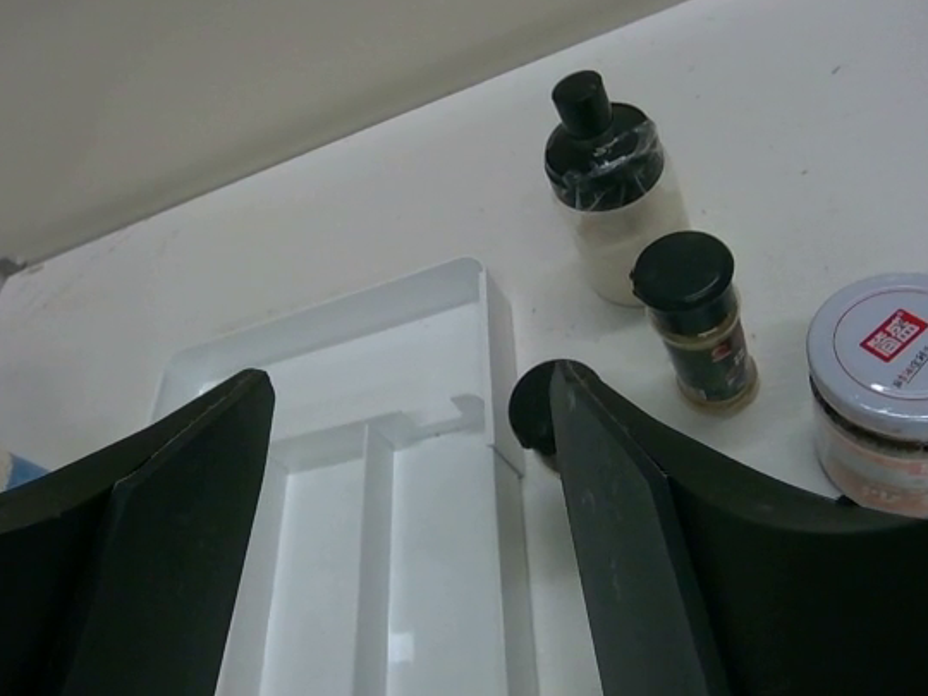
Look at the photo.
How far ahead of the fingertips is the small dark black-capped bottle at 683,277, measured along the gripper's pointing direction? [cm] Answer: 10.0 centimetres.
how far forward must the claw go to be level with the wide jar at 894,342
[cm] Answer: 5.4 centimetres.
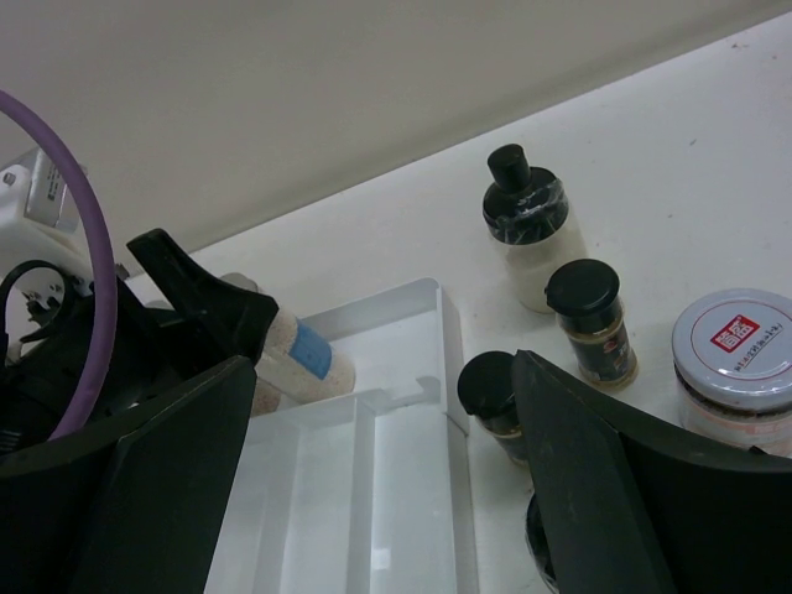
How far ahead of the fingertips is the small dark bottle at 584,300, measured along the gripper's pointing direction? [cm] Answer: 9.4 centimetres.
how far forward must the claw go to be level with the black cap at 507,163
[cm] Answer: 18.8 centimetres.
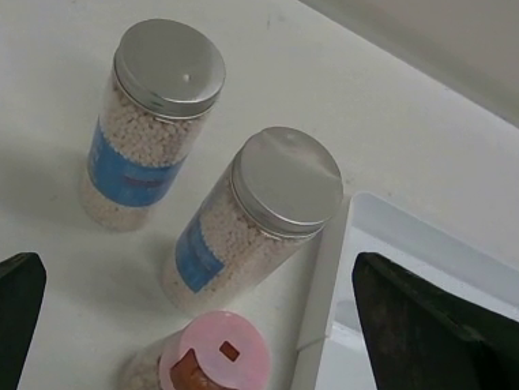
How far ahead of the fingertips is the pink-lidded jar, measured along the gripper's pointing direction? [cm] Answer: 1.2 centimetres.
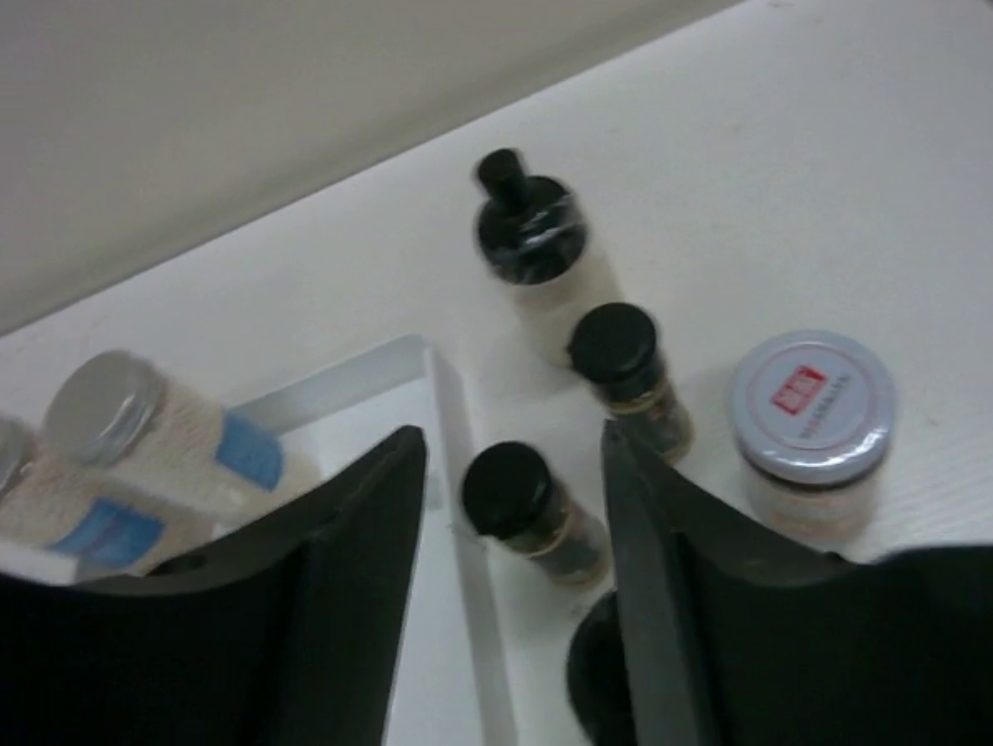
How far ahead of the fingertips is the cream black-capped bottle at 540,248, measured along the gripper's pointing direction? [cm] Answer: 16.5 centimetres.
